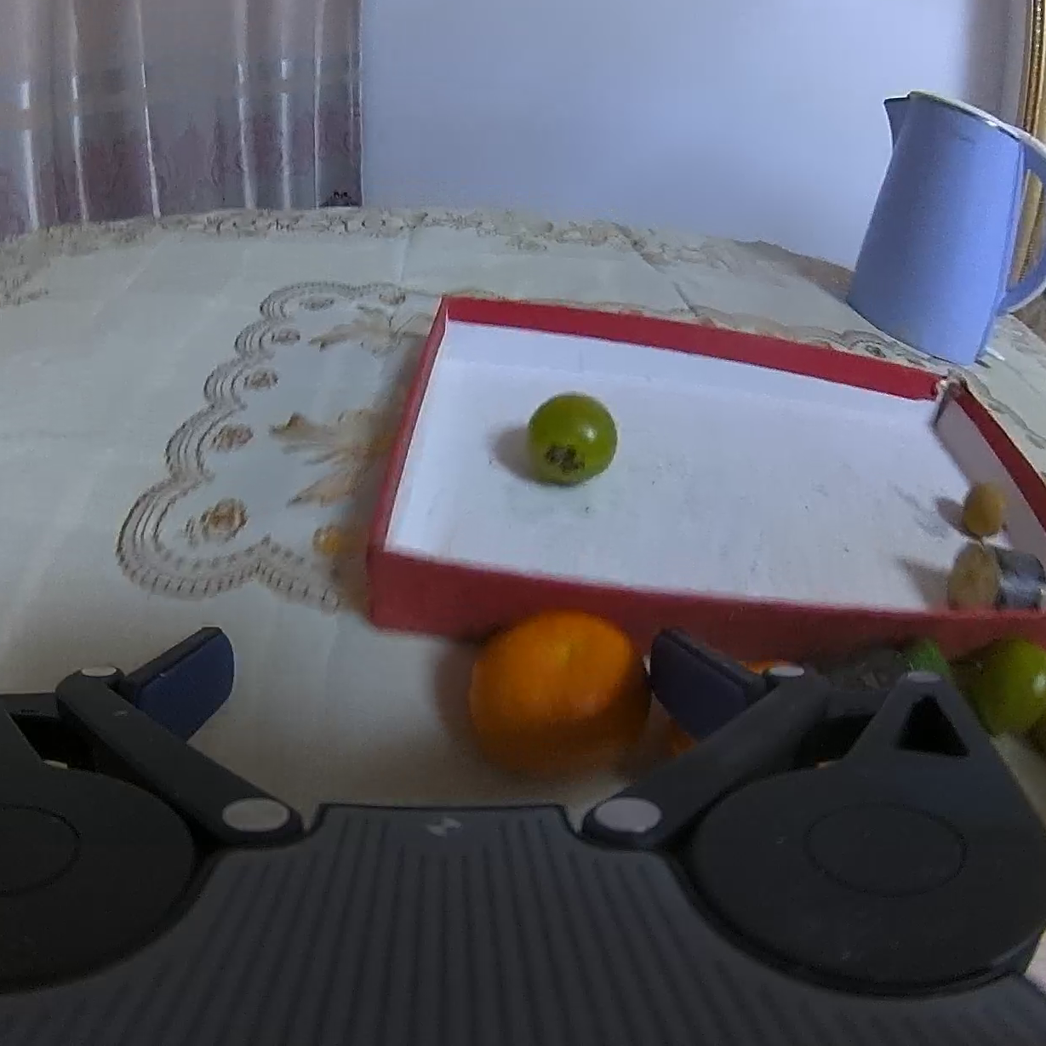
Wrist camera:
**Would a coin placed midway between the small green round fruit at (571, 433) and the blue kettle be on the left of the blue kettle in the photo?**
yes

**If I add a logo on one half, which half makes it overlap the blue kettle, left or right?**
right

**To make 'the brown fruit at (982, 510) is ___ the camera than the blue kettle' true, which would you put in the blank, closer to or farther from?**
closer to

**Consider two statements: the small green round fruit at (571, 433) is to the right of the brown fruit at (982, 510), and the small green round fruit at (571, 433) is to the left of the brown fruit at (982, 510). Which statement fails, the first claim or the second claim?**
the first claim

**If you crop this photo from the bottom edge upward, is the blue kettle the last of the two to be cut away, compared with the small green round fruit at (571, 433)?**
yes

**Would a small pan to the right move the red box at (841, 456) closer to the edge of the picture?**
no

